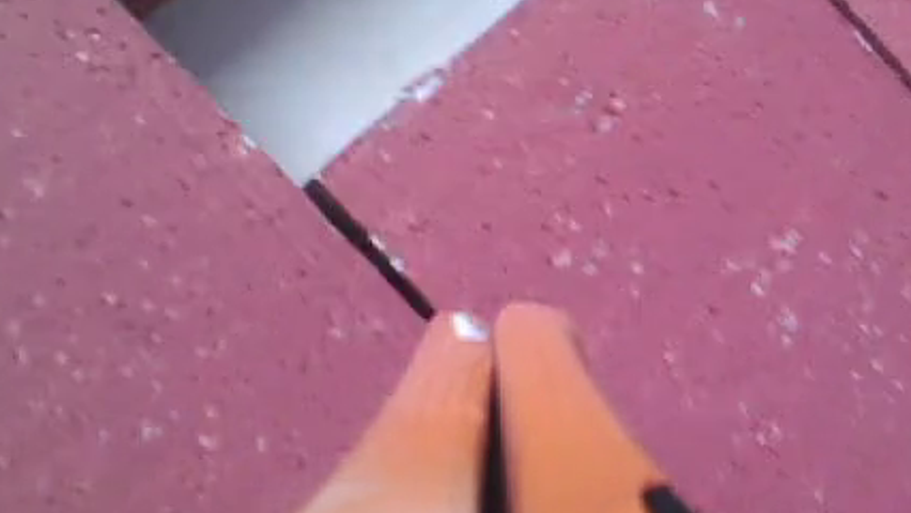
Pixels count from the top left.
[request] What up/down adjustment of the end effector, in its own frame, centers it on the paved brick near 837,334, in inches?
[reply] 2.3 inches down.
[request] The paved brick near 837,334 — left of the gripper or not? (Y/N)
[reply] N
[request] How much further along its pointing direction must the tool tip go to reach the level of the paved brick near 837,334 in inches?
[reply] 3.9 inches forward.
